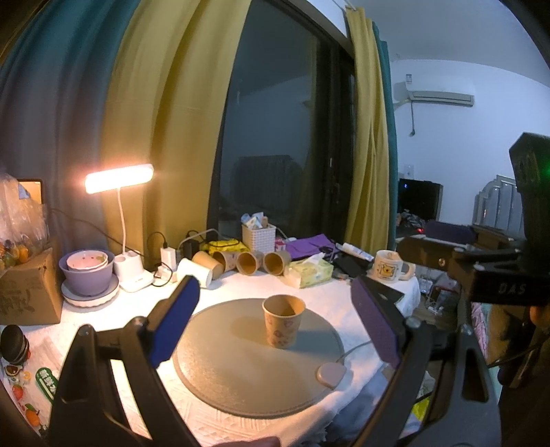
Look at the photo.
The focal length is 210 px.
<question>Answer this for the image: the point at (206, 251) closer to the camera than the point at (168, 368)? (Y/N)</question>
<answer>N</answer>
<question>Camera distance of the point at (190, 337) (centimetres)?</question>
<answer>34.3</answer>
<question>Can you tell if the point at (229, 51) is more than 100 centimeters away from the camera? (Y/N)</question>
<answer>N</answer>
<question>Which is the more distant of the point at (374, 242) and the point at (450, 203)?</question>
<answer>point at (450, 203)</answer>
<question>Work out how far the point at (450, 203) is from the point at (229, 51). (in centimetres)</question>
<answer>237.5</answer>
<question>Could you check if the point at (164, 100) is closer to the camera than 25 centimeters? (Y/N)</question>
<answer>N</answer>
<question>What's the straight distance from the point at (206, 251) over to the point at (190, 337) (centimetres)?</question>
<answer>37.6</answer>
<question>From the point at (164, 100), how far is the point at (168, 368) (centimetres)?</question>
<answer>66.3</answer>
